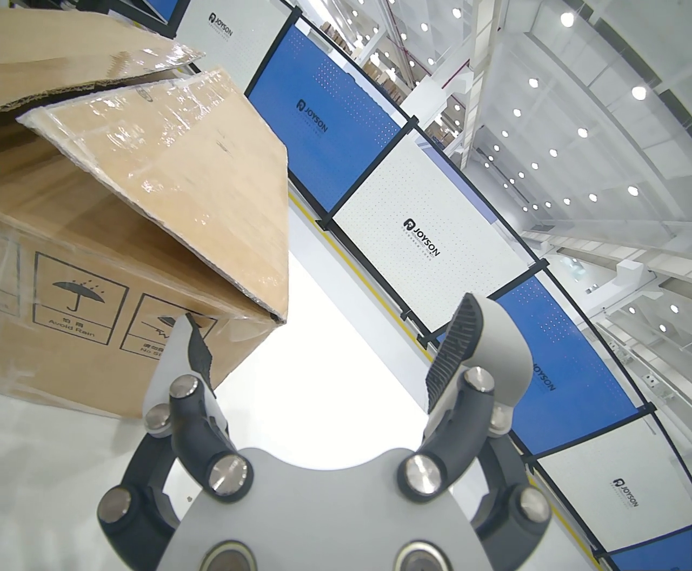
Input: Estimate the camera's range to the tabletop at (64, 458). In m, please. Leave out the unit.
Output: 0.17
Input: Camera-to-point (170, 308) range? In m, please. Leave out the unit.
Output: 0.12
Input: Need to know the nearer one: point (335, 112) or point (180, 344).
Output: point (180, 344)
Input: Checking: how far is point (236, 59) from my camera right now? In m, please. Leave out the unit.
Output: 2.40
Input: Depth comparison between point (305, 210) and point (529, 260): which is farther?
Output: point (305, 210)
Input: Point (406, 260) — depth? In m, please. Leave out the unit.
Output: 2.42
